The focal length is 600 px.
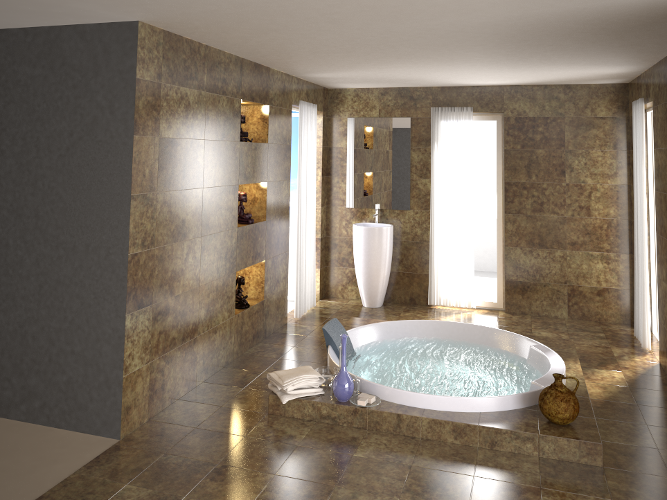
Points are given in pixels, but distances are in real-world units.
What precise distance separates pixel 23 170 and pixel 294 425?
2.38m

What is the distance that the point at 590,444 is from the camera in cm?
367

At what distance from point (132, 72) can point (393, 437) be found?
2.72 m

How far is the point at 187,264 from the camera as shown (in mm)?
4371

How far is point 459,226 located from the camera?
6835 mm

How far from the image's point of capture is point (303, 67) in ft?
17.6

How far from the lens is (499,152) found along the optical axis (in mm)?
6711

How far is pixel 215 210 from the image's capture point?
184 inches

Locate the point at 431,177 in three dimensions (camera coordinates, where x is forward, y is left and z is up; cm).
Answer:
(684, -112, 82)

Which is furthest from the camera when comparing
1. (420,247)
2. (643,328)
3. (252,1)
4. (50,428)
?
(420,247)

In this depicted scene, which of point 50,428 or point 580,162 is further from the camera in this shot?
point 580,162

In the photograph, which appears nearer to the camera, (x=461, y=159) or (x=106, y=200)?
(x=106, y=200)

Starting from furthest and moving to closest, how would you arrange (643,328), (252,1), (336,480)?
(643,328) → (336,480) → (252,1)

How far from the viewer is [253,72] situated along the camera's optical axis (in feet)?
16.6

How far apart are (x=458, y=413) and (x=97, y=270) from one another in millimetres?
2377

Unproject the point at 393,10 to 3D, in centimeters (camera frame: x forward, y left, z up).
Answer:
(312, -34, 131)

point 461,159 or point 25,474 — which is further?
point 461,159

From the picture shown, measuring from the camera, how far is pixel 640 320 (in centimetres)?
578

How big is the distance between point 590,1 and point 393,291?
470 centimetres

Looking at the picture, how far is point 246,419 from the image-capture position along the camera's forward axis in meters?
4.17

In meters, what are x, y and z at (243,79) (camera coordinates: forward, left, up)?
(4.91, 0.77, 1.42)

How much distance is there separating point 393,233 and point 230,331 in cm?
246

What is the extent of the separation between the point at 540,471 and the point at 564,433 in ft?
0.98
